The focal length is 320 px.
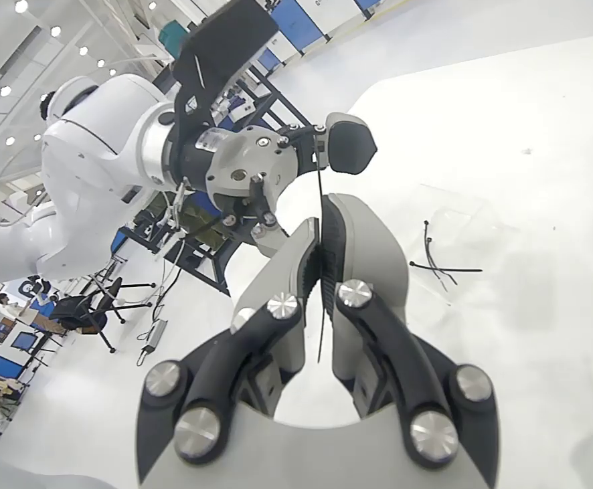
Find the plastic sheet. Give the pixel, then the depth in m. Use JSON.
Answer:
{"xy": [462, 211], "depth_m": 0.340}

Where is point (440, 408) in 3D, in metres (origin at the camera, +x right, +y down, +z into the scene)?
(0.029, 0.032, 0.064)

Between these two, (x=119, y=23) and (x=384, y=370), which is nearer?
(x=384, y=370)

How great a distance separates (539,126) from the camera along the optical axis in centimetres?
32.2

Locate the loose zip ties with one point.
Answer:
(434,265)

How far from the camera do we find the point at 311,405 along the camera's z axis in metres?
0.35

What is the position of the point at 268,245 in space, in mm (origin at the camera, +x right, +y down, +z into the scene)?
(-17, 0, 245)

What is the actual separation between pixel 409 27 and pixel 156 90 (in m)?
3.47

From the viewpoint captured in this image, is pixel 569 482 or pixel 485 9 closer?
pixel 569 482

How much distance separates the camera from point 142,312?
13.394 feet

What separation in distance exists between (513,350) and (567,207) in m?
0.13

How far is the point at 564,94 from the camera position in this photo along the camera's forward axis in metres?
0.32

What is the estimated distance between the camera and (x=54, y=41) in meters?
4.77

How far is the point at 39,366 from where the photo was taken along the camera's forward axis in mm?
4890

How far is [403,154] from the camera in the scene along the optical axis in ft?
1.61

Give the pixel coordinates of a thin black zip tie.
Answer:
(319,175)

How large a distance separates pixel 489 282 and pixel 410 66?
263.6 centimetres

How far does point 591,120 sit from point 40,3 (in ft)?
20.99

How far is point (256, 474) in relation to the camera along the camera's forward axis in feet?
0.19

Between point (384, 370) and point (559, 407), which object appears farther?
point (559, 407)
